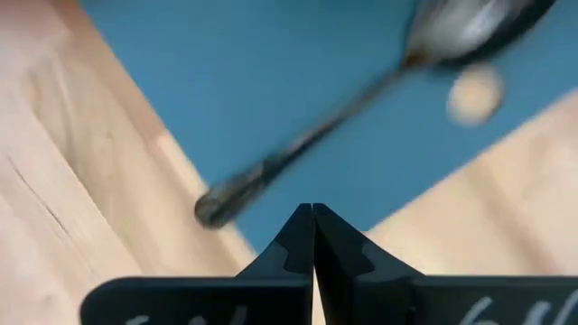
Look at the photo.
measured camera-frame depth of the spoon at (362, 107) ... 15 centimetres
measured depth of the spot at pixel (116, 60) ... 17 centimetres
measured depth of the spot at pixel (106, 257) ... 17 centimetres
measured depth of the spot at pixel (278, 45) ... 15 centimetres
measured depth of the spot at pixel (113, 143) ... 17 centimetres
